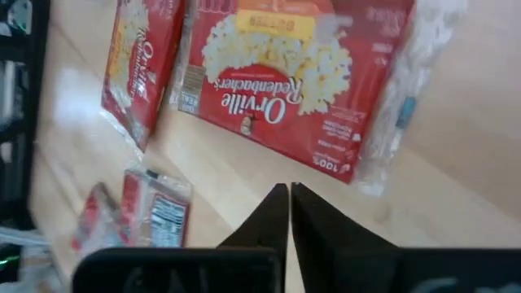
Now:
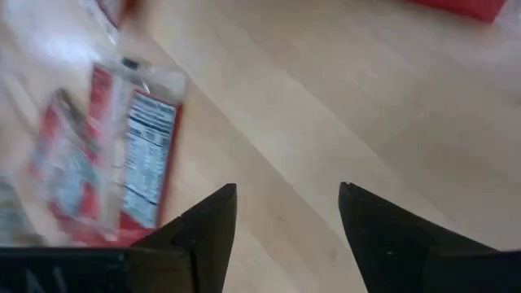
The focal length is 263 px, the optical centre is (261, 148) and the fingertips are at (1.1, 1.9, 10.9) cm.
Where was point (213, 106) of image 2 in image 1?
[210, 208]
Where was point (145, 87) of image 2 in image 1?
[163, 192]
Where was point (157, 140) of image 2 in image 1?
[173, 230]
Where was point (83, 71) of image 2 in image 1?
[117, 171]
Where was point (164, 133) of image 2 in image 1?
[178, 225]
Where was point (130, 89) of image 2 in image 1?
[153, 193]
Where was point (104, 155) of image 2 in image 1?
[134, 237]
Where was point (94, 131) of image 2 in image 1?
[127, 220]
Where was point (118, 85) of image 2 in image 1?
[144, 189]
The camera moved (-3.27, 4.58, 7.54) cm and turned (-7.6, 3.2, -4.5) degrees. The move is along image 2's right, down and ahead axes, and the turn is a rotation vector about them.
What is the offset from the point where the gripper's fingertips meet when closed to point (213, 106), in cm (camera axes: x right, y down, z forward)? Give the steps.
In image 1: (210, 208)
Lens distortion: small
With the camera's turn undone = (210, 208) rotated by (7.6, -3.2, 4.5) degrees = (193, 168)
Disparity in y = 168 − 106 = 62 px
Pixels from centre = 168 − 148 = 20 px
Depth = (focal length × move down − pixels from centre × move ahead) / disparity = (263 × 4.58 − 20 × 7.54) / 62 = (1204.54 − 150.8) / 62 = 1053.74 / 62 = 17.0 cm
Right of the camera = (x − centre x) × depth / focal length = (213 − 261) × 17.0 / 263 = -3.1 cm
Down from the camera = (y − centre y) × depth / focal length = (106 − 148) × 17.0 / 263 = -2.7 cm
Offset = (right, down, depth) − fingertips = (-3.1, -2.7, 17.0) − (1.1, 1.9, 10.9) = (-4.2, -4.6, 6.1) cm
If I closed now, would that point be between the fingertips? no
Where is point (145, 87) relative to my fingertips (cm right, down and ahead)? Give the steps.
In image 1: (163, 192)
Lens distortion: small
With the camera's turn undone = (163, 192) rotated by (7.6, -3.2, 4.5) degrees = (145, 149)
Disparity in y = 149 − 87 = 62 px
Pixels from centre = 149 − 148 = 1 px
Depth = (focal length × move down − pixels from centre × move ahead) / disparity = (263 × 4.58 − 1 × 7.54) / 62 = (1204.54 − 7.54) / 62 = 1197 / 62 = 19.3 cm
Right of the camera = (x − centre x) × depth / focal length = (145 − 261) × 19.3 / 263 = -8.5 cm
Down from the camera = (y − centre y) × depth / focal length = (87 − 148) × 19.3 / 263 = -4.5 cm
Offset = (right, down, depth) − fingertips = (-8.5, -4.5, 19.3) − (1.1, 1.9, 10.9) = (-9.6, -6.4, 8.4) cm
If I closed now, would that point be between the fingertips? no
